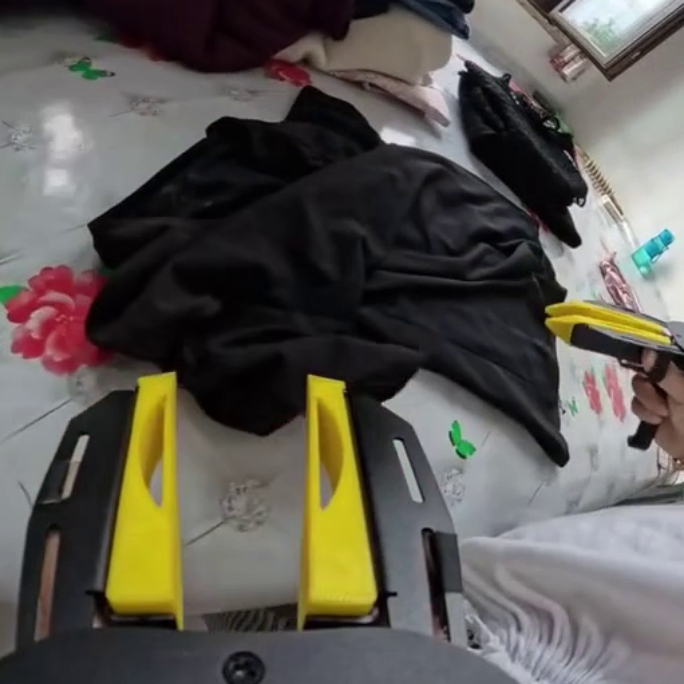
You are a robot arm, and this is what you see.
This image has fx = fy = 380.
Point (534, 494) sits 48 centimeters from the camera.
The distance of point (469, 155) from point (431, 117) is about 13 centimeters.
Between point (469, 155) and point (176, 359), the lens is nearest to point (176, 359).
